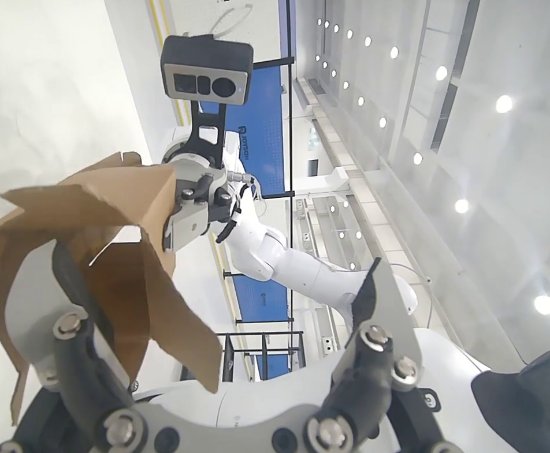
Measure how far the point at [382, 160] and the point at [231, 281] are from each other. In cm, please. 396.2 cm
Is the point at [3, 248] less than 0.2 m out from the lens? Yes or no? Yes
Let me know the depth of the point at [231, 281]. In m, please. 4.195 m
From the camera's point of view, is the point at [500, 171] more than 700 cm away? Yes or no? No
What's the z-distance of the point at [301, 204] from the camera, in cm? 680.7 cm
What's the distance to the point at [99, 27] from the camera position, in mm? 451 mm
